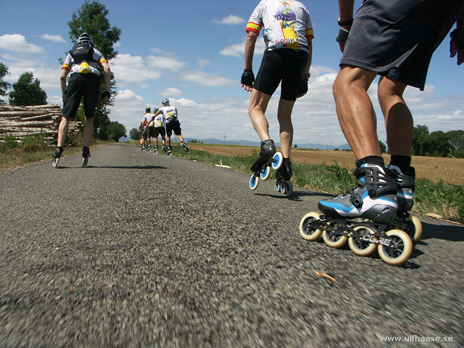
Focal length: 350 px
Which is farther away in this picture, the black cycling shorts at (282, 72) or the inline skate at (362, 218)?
The black cycling shorts
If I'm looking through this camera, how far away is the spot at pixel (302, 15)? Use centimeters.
249.8 centimeters
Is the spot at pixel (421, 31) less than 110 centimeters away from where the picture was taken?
Nope
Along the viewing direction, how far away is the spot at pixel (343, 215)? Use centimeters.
136.5 centimeters
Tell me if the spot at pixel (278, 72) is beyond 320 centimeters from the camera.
Nope
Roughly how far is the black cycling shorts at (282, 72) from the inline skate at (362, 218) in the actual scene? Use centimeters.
142.5 centimeters
